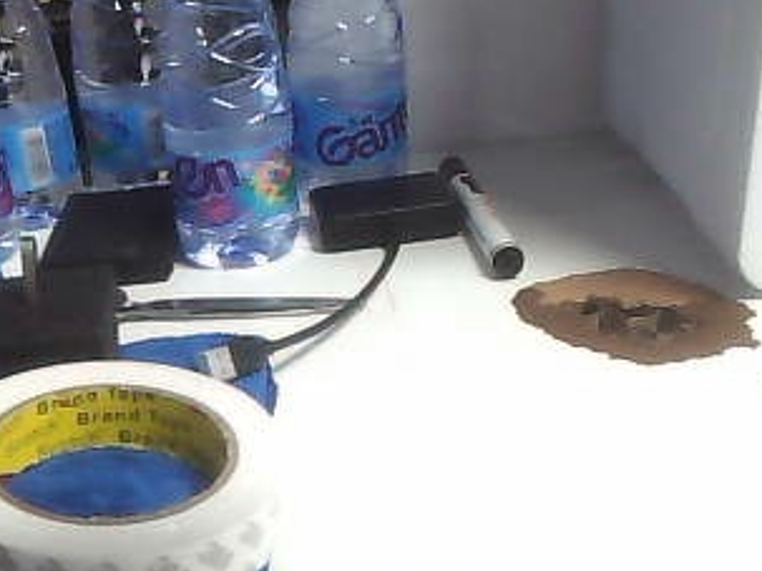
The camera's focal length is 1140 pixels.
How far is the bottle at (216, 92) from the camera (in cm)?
56.0
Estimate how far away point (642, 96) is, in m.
0.612
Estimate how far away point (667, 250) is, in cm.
54.5
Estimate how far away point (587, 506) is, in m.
0.387
